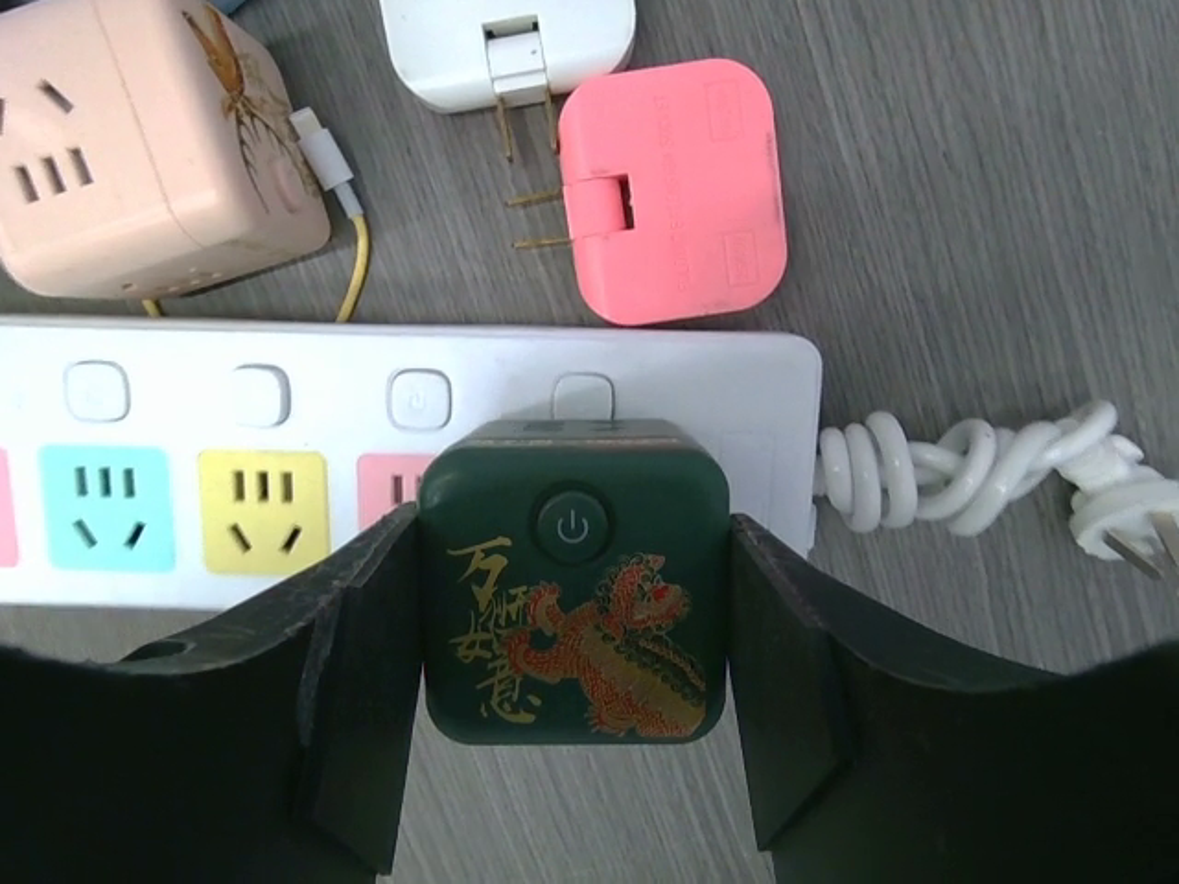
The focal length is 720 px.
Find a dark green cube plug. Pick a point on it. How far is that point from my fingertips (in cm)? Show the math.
Where the fingertips would meet: pixel (578, 528), depth ≈ 14.9 cm
Dark green cube plug: pixel (575, 535), depth ≈ 12.7 cm
Ahead = object depth − fingertip depth = 12.7 − 14.9 = -2.2 cm
Right of the fingertips ≈ 0.0 cm
Down from the fingertips ≈ -0.1 cm
Distance = √(ahead² + right² + down²) = √((-2.2)² + 0.0² + (-0.1)²) = 2.2 cm
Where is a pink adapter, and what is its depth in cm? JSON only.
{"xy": [669, 148], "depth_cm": 18.6}
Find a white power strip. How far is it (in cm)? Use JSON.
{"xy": [144, 428], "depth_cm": 18.4}
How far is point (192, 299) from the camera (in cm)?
21.2
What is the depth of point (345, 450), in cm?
18.4
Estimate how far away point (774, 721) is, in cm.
10.8
